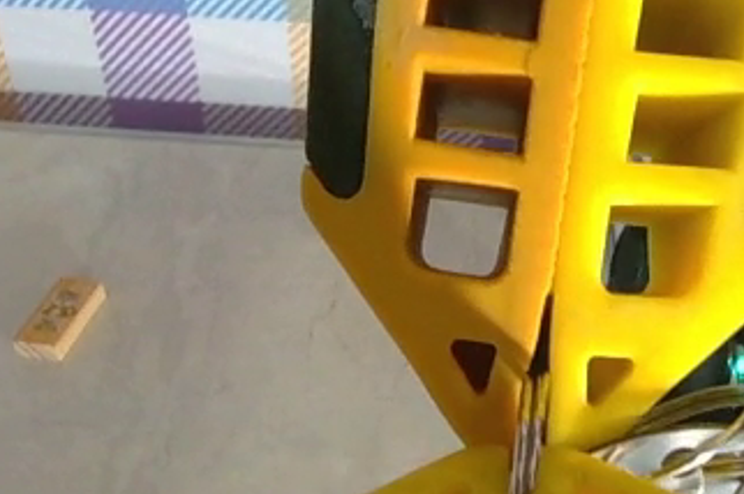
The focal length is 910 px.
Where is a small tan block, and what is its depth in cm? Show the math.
Pixel: (56, 317)
Edges: (34, 356), (88, 278)
Size in the image = sqrt((88 - 34)^2 + (356 - 278)^2) = 95 px
True size ≈ 6.2 cm
Depth = focal length * true size / size in the image = 910 * 6.2 / 95 = 59.4 cm
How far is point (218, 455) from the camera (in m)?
0.520
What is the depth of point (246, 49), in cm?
81.7
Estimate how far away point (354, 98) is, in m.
0.086
